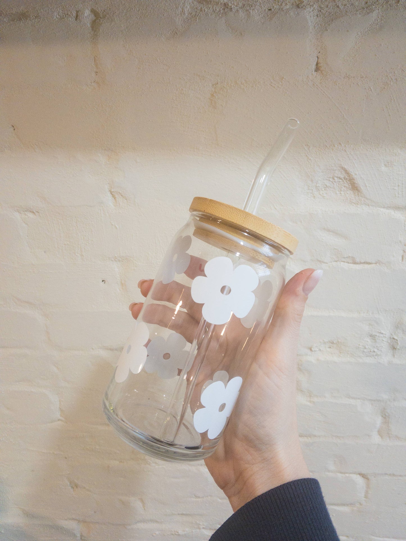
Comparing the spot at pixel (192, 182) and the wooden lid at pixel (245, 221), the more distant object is the spot at pixel (192, 182).
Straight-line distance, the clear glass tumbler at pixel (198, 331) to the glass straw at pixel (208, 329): 6 millimetres.
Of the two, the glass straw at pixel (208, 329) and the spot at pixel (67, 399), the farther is the spot at pixel (67, 399).
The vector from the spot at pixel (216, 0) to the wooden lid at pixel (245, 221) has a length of 165 millimetres.
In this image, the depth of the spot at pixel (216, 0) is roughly 307 millimetres.
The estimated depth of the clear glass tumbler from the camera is 271 millimetres.
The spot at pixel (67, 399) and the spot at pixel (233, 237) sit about 204 millimetres from each other.
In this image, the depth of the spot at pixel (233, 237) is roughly 263 millimetres.
